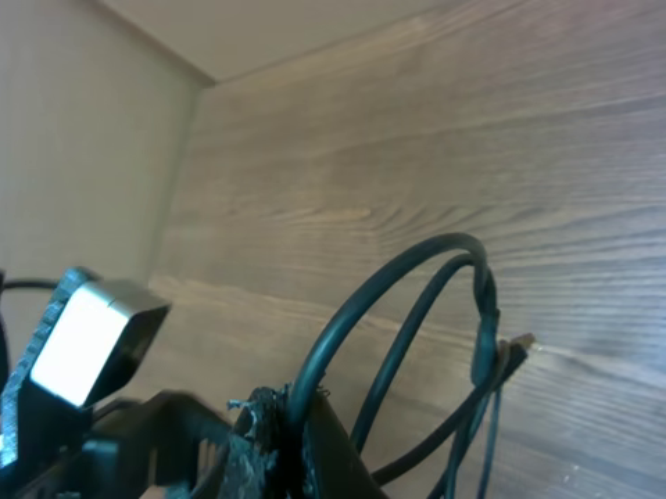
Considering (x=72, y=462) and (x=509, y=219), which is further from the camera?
(x=509, y=219)

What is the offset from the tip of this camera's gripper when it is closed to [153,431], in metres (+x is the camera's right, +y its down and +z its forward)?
(-0.077, 0.051, 0.109)

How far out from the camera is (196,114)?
867mm

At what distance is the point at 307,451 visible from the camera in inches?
2.63

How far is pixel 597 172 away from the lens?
389mm

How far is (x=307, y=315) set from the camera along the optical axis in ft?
1.80

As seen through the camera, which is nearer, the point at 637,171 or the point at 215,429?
the point at 215,429

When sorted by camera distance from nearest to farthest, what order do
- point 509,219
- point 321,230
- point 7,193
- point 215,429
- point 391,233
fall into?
1. point 215,429
2. point 509,219
3. point 391,233
4. point 321,230
5. point 7,193

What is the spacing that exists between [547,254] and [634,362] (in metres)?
0.10

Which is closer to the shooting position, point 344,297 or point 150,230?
point 344,297

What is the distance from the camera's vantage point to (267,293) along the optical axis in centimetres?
60.5

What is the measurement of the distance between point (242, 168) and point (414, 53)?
12.36 inches

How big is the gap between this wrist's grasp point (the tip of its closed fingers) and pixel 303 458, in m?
0.03

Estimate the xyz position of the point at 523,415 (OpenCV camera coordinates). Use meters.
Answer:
(0.153, 0.134, 0.375)

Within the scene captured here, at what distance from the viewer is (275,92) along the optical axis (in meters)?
0.71

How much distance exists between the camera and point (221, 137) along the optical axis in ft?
2.56

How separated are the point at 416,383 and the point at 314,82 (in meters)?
0.45

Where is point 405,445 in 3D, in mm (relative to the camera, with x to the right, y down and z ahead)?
(68, 185, 430)

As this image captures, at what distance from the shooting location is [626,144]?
0.38 metres

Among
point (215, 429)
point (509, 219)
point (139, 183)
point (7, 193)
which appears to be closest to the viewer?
point (215, 429)

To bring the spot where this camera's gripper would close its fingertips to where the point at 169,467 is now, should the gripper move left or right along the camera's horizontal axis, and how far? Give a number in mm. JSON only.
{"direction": "left", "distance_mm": 75}

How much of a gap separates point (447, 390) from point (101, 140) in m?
0.69

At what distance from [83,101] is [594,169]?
75.2 centimetres

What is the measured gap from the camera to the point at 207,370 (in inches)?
25.28

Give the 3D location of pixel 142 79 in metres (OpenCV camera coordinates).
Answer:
(-0.355, -0.316, 0.807)

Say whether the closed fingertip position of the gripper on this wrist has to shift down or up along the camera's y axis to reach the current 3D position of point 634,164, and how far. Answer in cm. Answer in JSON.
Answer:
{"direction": "up", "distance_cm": 10.2}

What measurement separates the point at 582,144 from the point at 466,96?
0.13m
